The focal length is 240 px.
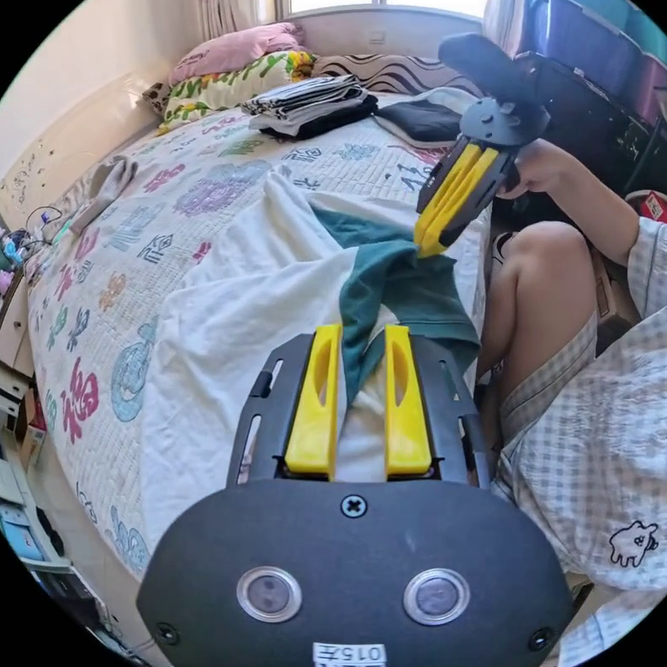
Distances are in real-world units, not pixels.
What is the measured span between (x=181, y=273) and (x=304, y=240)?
163mm

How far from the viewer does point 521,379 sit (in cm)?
34.9

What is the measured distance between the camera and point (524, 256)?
0.961 feet

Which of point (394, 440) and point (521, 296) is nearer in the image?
point (394, 440)

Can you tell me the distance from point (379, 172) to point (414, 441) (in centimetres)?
39.7

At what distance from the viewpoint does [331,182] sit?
0.32 metres

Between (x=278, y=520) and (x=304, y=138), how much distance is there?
606 millimetres

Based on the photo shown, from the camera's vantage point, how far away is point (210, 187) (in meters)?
0.35

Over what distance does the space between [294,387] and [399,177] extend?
0.38 m

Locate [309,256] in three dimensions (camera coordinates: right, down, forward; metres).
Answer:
(-0.027, -0.084, 0.250)

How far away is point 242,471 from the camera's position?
0.211ft

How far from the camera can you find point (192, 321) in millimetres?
228

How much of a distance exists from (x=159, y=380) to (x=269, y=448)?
209mm

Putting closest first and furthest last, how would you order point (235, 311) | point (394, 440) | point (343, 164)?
point (394, 440)
point (235, 311)
point (343, 164)

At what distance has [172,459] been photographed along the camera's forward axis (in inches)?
6.56

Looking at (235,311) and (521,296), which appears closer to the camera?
(235,311)

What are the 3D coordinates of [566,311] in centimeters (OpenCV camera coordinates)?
(35.8, -2.9, 25.0)

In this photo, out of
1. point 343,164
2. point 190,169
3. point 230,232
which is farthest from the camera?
point 190,169

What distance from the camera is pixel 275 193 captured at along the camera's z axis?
0.31 metres

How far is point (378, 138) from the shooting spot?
400 millimetres

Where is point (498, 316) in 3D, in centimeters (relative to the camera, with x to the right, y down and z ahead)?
(30.1, -2.8, 36.5)

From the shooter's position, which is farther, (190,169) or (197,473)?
(190,169)

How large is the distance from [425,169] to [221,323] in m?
0.40
